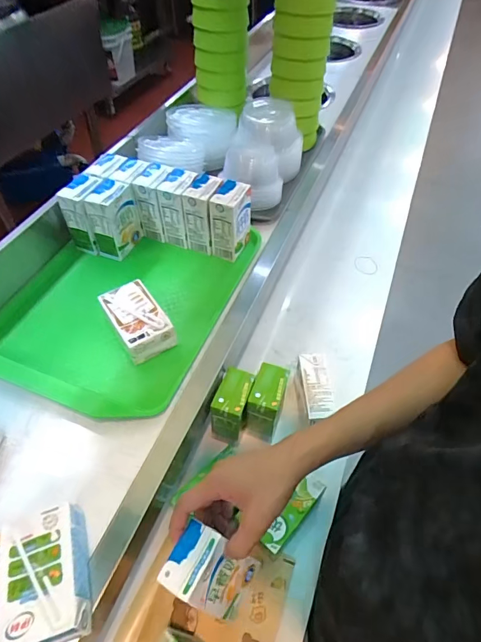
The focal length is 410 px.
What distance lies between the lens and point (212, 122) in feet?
2.706

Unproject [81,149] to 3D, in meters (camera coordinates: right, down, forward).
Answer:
(-0.783, -0.841, 2.000)

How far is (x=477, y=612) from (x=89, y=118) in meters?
2.175

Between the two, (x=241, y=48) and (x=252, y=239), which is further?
(x=241, y=48)

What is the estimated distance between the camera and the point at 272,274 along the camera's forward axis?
2.453ft

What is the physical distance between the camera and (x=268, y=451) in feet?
1.317

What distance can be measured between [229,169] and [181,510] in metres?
0.551

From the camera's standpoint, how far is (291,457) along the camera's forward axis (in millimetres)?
387

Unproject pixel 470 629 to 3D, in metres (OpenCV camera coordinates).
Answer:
(0.117, 0.157, 0.208)

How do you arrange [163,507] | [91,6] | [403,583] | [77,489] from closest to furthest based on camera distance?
[403,583], [77,489], [163,507], [91,6]

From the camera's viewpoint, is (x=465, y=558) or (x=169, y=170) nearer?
(x=465, y=558)

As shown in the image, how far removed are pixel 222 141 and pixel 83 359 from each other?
0.507m

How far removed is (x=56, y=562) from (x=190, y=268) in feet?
1.426

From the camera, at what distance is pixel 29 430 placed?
1.622 feet

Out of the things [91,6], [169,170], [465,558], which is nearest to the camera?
[465,558]

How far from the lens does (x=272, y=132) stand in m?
0.741

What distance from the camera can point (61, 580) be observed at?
355mm

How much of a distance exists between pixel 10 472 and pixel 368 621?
39.5cm

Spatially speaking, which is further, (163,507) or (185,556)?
(163,507)

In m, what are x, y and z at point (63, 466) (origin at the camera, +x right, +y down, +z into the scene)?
(-0.205, 0.168, 0.471)

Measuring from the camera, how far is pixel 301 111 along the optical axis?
2.703ft

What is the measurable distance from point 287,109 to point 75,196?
0.438 m

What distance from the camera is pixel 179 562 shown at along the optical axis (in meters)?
0.387
